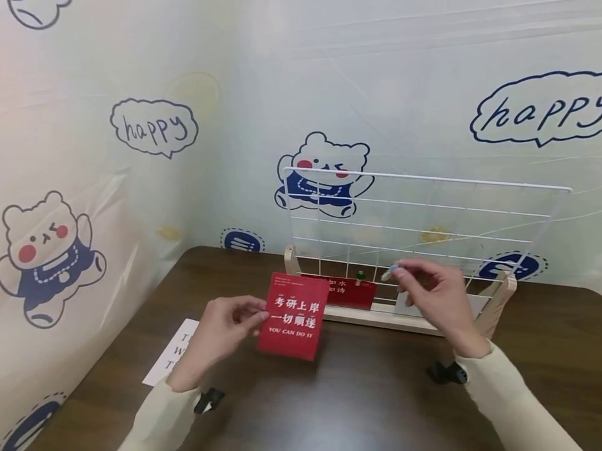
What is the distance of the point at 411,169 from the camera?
511 mm

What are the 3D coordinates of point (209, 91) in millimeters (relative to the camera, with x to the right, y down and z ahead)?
(-151, -245, 493)

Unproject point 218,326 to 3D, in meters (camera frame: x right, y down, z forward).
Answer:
(-0.112, 0.152, 0.405)

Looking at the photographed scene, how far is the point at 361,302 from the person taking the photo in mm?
586

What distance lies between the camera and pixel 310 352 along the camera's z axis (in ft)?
1.527

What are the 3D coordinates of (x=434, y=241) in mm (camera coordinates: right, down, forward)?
(289, 39, 628)

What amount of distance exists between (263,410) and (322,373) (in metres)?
0.118

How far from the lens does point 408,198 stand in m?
0.566

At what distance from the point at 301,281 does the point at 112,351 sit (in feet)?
1.463

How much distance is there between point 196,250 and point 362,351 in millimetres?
549

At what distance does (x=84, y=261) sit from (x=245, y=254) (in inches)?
14.62

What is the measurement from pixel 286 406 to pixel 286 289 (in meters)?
0.224

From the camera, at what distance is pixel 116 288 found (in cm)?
63.0

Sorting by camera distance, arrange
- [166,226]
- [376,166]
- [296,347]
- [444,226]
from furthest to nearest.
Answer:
[166,226] → [444,226] → [376,166] → [296,347]

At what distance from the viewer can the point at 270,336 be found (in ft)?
1.537

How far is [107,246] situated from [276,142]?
0.420 metres

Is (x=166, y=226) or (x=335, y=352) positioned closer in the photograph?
(x=335, y=352)

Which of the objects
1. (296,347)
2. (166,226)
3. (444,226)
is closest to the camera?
(296,347)

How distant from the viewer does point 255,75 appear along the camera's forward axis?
1.516ft

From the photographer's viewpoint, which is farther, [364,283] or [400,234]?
[400,234]

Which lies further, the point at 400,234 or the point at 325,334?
the point at 400,234

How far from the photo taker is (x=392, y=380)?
0.520 m

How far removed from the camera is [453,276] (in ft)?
1.206
